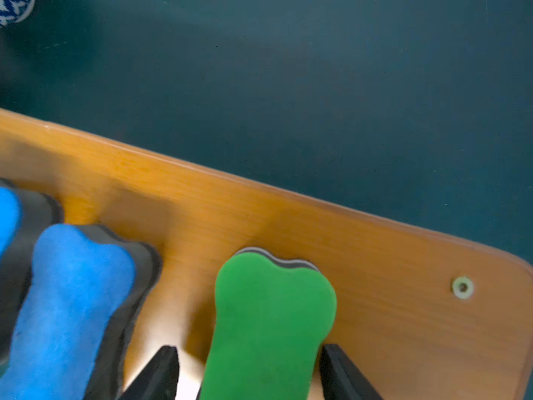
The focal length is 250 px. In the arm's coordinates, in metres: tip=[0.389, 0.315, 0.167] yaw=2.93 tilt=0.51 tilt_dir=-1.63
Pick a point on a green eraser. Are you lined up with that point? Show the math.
Green eraser: pixel (264, 312)
Spot straight below the gripper: (253, 367)
Error right in the picture ≈ 0.004 m
Error up in the picture ≈ 0.024 m
Picture right, in the arm's axes = (cos(yaw), sin(yaw)) = (cos(2.93), sin(2.93)) = (-0.978, 0.210)
Picture up, in the arm's axes = (-sin(yaw), cos(yaw)) = (-0.210, -0.978)
Move = error right · picture right + error up · picture up = 0.004 · (-0.978, 0.210) + 0.024 · (-0.210, -0.978) = (-0.009, -0.023) m
Goal = tip + move = (0.389, 0.315) + (-0.009, -0.023) = (0.380, 0.292) m
Length of the move = √((-0.009)² + (-0.023)²) = 0.025 m
Lined up (within 0.02 m)? 0.025 ≥ 0.02, so no
